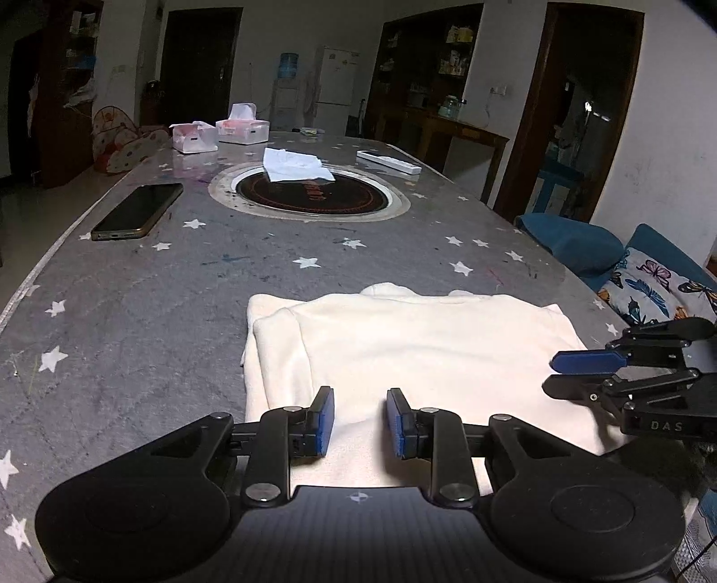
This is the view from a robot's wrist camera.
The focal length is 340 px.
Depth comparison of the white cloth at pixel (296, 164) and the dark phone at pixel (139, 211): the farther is the white cloth.
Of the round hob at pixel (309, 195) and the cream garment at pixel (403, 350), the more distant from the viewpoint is the round hob.
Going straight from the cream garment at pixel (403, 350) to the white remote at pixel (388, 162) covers 603 mm.
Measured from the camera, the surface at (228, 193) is 421 mm away.
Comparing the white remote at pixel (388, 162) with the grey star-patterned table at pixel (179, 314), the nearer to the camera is the grey star-patterned table.
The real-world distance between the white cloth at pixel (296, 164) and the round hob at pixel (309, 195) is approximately 160 mm.
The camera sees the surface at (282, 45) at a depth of 3362 mm.
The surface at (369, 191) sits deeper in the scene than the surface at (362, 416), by 358 mm.
